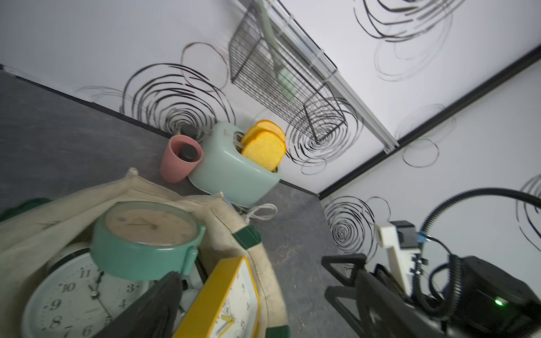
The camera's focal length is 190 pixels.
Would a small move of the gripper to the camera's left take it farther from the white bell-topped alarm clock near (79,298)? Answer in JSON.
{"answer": "no"}
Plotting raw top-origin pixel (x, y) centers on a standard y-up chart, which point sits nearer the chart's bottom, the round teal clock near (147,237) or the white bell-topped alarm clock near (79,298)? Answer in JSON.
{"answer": "the round teal clock"}
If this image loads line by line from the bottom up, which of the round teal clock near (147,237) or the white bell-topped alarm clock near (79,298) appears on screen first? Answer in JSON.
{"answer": "the white bell-topped alarm clock"}
